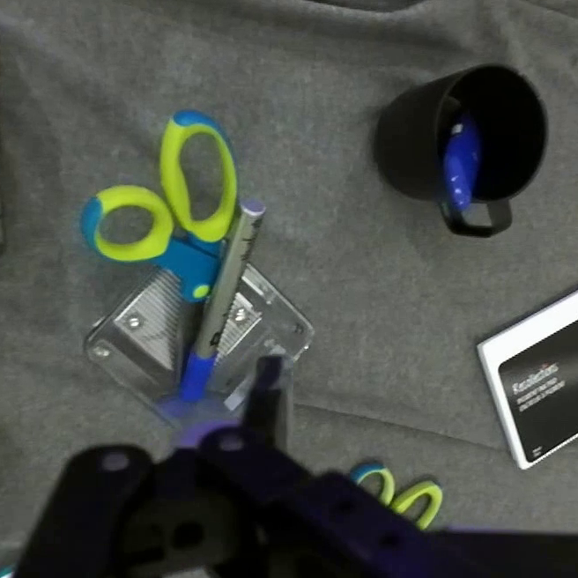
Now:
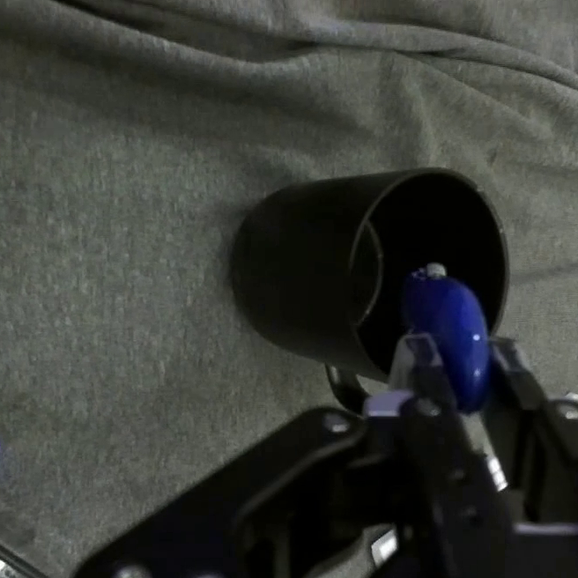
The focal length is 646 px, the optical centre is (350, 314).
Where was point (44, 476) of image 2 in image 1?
[272, 270]
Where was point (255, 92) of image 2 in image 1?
[388, 31]
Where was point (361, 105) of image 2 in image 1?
[462, 32]
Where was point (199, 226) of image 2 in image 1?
[356, 122]
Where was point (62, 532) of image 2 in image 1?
[282, 305]
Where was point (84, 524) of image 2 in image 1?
[294, 302]
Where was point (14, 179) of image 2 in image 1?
[253, 97]
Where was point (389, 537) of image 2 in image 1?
[490, 339]
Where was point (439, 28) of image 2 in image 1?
out of view
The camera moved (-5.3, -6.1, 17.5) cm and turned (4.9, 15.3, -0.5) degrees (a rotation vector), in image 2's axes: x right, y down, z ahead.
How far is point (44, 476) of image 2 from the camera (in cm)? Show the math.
Same point in image 1: (272, 270)
Lens distortion: small
Corrected for the turn = (272, 270) rotated by (-4.9, -15.3, 0.5) degrees = (87, 323)
Disparity in y = 323 - 476 = -153 px
Pixels from centre = 323 - 314 = 9 px
Depth = (focal length · move down - pixels from centre · move ahead) / disparity = (646 · (-6.1) - 9 · 17.5) / (-153) = (-3940.6 - 157.5) / (-153) = -4098.1 / (-153) = 26.8 cm
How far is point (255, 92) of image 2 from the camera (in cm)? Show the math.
Same point in image 1: (388, 31)
Lens distortion: small
Corrected for the turn = (388, 31) rotated by (-4.9, -15.3, 0.5) degrees = (217, 90)
Disparity in x = 217 - 255 = -38 px
Pixels from centre = 217 - 350 = -133 px
Depth = (focal length · move right - pixels from centre · move ahead) / disparity = (646 · (-5.3) - (-133) · 17.5) / (-38) = (-3423.8 - (-2327.5)) / (-38) = -1096.3 / (-38) = 28.8 cm
